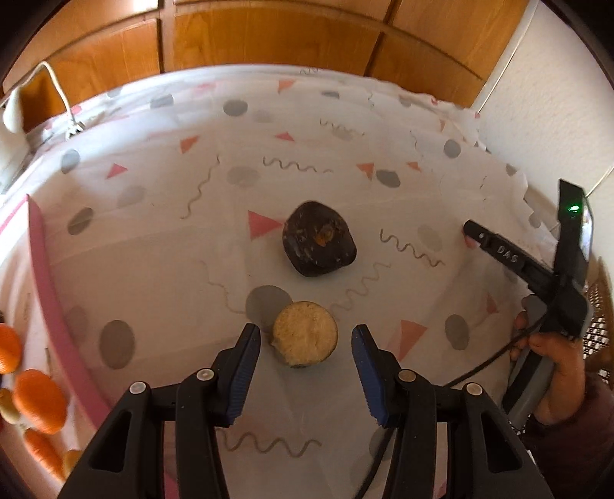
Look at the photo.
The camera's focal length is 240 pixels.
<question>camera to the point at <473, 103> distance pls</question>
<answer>~43.1 cm</answer>
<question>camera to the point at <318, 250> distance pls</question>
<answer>~14.2 cm</answer>
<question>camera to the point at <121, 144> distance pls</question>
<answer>~17.6 cm</answer>
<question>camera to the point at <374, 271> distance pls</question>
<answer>~16.9 cm</answer>
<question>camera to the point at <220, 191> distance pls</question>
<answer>~17.6 cm</answer>
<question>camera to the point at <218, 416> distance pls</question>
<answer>~6.1 cm</answer>
